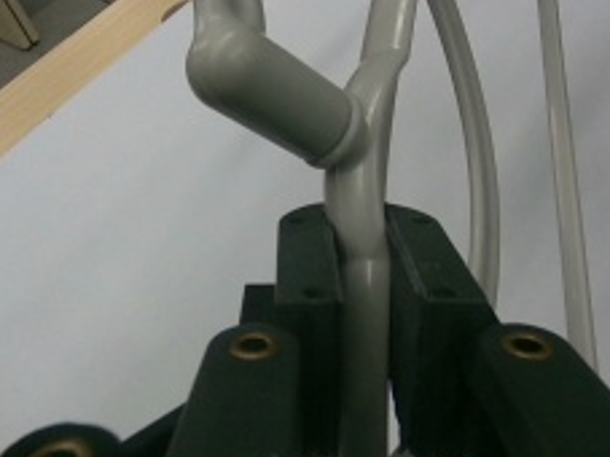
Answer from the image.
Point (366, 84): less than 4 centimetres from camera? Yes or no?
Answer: no
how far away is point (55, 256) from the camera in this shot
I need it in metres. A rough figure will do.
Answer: Point (55, 256) sits about 0.32 metres away.
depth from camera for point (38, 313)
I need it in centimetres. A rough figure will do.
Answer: The camera is 30 centimetres from point (38, 313).
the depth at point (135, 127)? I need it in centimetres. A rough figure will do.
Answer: I'd say 38 centimetres.
